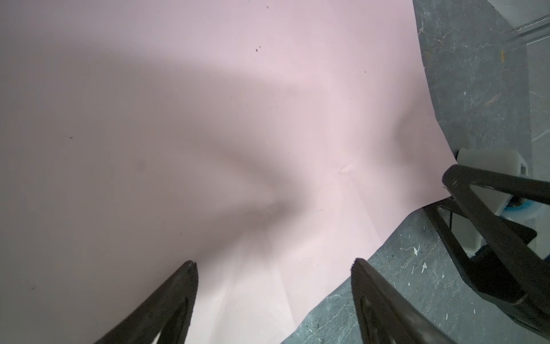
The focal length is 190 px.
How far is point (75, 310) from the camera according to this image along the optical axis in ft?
0.248

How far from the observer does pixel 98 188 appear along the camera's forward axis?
0.080 meters

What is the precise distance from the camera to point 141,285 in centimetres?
8.6

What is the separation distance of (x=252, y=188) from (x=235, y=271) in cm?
4.4

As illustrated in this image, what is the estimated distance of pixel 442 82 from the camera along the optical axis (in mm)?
233

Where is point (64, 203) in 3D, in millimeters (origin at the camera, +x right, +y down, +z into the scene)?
(-82, 15, 75)

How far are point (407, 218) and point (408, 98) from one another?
112mm

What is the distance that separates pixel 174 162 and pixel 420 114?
0.778 feet

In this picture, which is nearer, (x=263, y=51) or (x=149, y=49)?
(x=149, y=49)

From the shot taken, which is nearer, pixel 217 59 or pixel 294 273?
pixel 217 59

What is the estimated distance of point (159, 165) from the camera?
0.090m

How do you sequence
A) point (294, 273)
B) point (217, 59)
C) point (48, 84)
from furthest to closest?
point (294, 273)
point (217, 59)
point (48, 84)

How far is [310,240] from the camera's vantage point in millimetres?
131

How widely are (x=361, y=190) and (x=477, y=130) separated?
0.895ft

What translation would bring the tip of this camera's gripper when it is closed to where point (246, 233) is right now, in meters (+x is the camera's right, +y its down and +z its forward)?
(-0.015, -0.013, 0.016)

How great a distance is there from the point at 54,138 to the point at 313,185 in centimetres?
12.8

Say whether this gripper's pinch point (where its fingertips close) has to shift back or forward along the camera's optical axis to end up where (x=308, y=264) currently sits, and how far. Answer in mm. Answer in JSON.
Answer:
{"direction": "forward", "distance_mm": 36}

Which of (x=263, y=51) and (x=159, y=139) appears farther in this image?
(x=263, y=51)

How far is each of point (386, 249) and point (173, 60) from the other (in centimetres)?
20.5

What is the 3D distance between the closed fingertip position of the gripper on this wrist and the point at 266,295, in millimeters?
31

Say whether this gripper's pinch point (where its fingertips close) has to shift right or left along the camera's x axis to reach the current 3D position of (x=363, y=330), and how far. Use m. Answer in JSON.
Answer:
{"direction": "right", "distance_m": 0.039}

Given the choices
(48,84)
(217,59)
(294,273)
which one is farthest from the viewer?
(294,273)

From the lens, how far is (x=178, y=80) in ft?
0.308

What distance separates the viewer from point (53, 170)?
0.074 meters

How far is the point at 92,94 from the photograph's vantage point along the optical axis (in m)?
0.079

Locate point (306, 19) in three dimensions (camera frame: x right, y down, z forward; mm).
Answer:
(22, -92, 132)

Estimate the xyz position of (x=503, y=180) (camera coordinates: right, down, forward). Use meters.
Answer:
(0.142, 0.010, 0.119)
